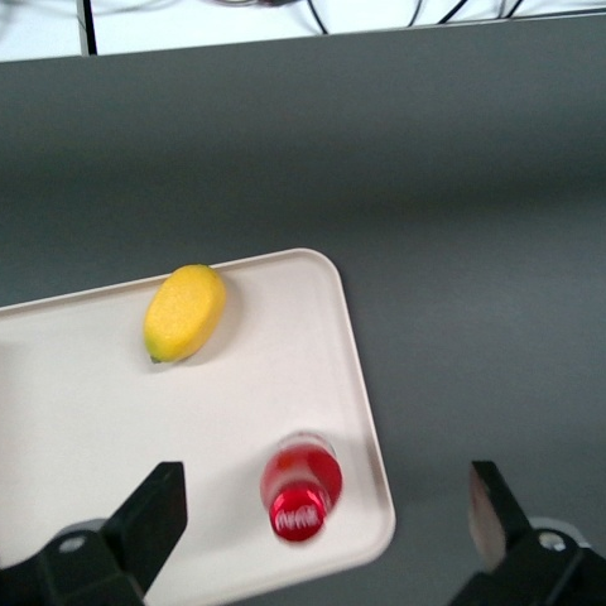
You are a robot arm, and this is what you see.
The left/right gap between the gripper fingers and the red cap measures 0.026 m to the left.
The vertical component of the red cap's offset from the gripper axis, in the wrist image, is 0.099 m down.
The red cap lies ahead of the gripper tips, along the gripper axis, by 0.144 m.
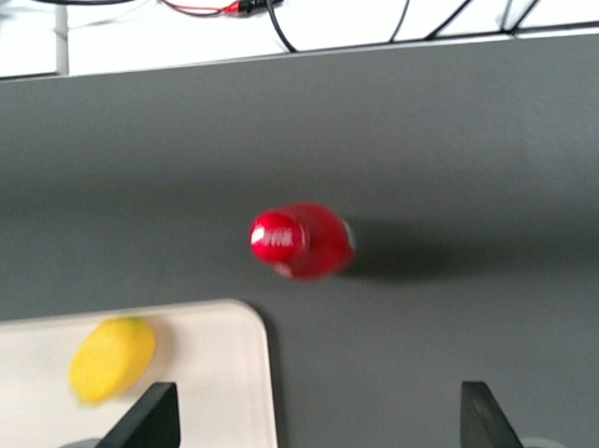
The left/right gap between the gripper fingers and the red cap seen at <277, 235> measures 0.025 m to the left.
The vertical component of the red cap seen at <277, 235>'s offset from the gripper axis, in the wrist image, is 0.037 m up.
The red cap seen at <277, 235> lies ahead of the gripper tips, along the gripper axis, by 0.097 m.
